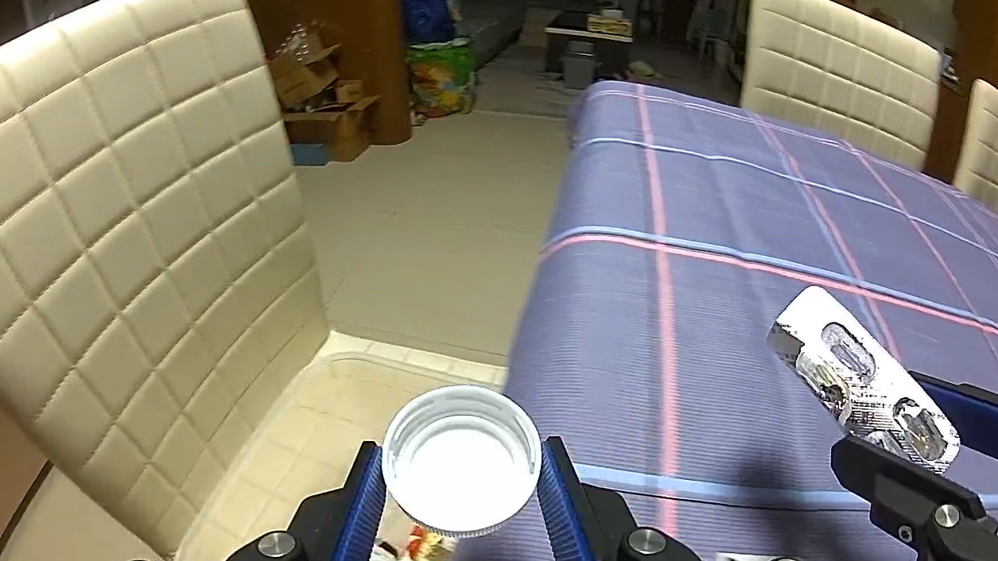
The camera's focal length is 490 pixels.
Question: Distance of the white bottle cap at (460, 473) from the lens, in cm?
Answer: Maybe 12.0 cm.

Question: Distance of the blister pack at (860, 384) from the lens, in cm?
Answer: Maybe 10.6 cm.

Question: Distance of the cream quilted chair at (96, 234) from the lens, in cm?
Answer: Maybe 29.8 cm.

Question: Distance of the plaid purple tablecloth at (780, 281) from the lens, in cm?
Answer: Maybe 25.7 cm.

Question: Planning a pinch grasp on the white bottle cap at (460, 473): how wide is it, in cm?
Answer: roughly 4.1 cm

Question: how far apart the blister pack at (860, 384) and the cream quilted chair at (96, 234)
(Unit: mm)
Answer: approx 453 mm

